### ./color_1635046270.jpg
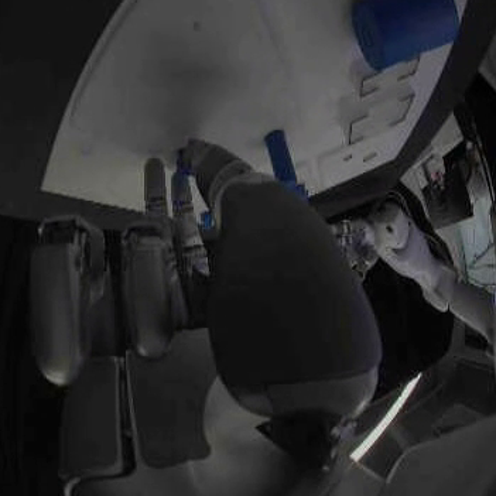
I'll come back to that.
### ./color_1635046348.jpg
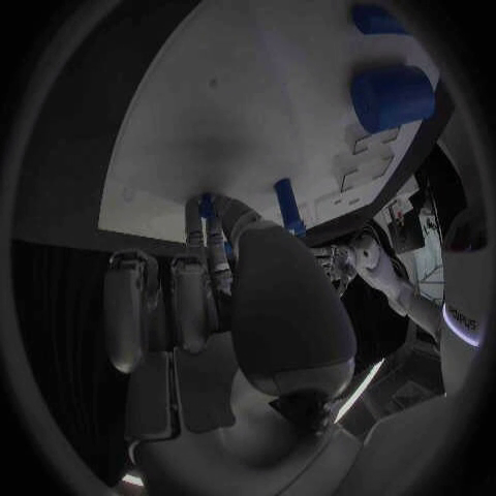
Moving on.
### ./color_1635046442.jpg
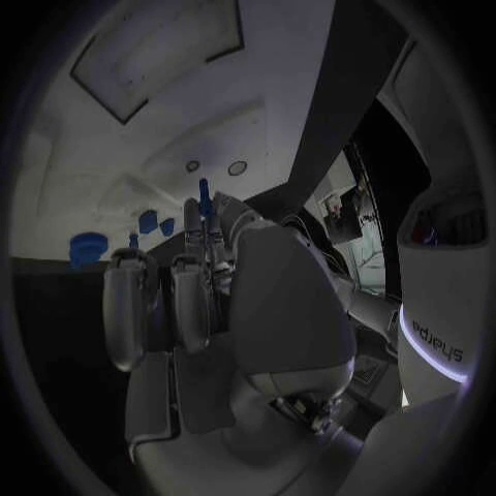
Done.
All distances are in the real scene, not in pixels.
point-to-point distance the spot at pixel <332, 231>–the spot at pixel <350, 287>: 129.1 cm
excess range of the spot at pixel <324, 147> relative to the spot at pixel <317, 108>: 7.0 cm
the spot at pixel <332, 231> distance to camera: 147.9 cm
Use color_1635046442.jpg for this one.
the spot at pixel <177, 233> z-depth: 25.4 cm
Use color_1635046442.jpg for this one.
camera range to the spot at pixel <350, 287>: 40.1 cm
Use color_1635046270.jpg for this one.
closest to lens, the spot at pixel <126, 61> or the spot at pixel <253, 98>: The spot at pixel <126, 61>
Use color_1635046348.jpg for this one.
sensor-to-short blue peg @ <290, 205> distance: 11.7 cm
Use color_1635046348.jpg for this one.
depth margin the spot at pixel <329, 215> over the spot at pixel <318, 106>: 21.8 cm
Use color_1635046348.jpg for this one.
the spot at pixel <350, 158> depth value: 10.5 cm
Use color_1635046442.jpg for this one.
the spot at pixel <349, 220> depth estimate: 127.4 cm
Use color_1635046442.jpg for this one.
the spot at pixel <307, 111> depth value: 10.2 cm
